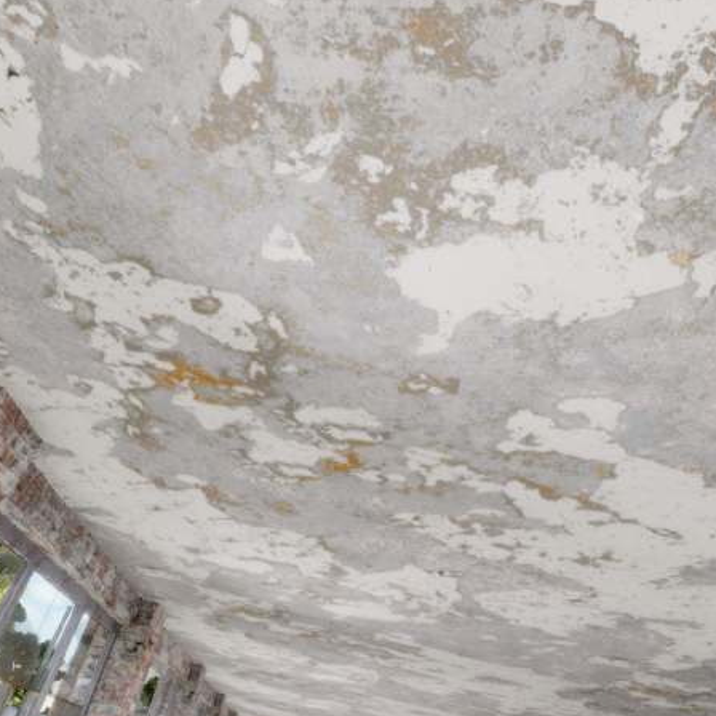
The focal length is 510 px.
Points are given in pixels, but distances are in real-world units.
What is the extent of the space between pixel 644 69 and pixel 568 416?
1409 millimetres

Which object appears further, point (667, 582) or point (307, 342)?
point (667, 582)

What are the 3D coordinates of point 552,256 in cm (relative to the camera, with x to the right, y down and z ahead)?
(59, -31, 156)

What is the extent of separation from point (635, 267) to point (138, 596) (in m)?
6.41

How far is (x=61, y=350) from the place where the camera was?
2337 mm

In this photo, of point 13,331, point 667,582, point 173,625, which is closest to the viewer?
point 13,331

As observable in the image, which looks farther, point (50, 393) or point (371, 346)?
point (50, 393)

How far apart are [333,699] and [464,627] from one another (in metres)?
7.31

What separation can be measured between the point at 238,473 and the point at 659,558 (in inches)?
101

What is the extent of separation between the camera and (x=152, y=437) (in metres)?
2.89

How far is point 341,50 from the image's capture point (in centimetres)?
117

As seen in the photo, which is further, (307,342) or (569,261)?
(307,342)

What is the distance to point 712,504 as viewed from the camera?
102 inches

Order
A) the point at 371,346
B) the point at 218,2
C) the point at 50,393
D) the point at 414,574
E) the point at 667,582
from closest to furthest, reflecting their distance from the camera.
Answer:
the point at 218,2 → the point at 371,346 → the point at 50,393 → the point at 667,582 → the point at 414,574

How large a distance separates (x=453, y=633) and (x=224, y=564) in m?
2.39

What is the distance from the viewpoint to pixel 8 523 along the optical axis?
3504mm

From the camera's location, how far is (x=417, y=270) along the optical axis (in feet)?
5.49

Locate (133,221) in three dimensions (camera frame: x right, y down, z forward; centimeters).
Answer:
(-75, -46, 167)

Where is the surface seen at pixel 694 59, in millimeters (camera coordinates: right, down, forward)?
(737, -656, 1095)

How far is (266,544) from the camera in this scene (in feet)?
13.2

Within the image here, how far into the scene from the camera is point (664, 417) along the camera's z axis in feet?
6.91

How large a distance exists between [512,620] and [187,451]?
3.34 m

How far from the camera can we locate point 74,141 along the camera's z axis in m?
1.46
